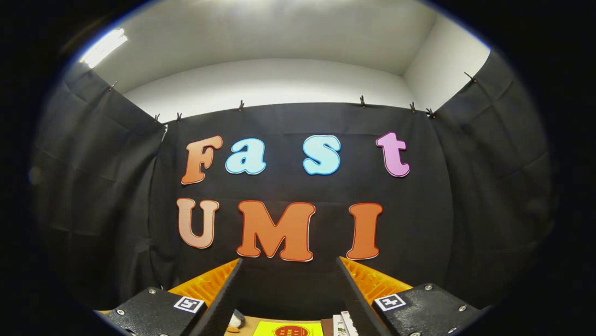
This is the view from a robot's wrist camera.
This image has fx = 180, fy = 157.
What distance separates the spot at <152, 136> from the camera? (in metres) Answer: Around 0.980m
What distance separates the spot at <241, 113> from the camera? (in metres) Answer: Around 1.051m
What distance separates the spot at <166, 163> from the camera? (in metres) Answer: Around 0.968m
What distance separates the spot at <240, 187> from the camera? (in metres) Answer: Around 0.845m
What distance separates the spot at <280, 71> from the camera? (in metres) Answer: Around 1.845m
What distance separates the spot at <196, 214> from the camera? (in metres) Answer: Around 0.816m
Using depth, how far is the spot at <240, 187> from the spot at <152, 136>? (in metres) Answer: Around 0.882m
